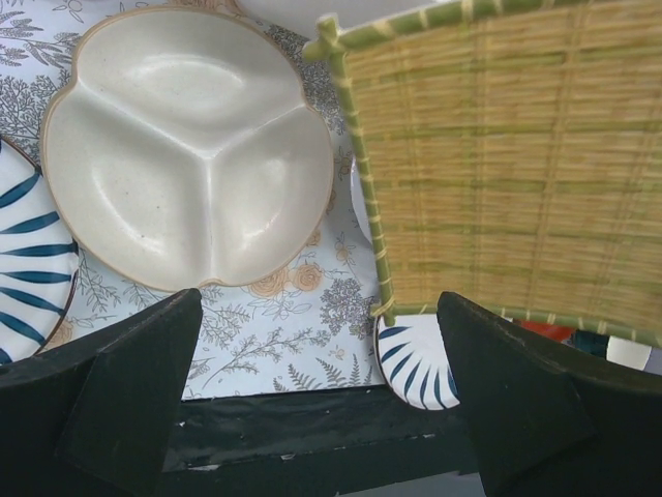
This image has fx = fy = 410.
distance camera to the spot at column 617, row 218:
213 millimetres
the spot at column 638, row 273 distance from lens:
227 millimetres
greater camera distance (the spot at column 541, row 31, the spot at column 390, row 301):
the spot at column 390, row 301
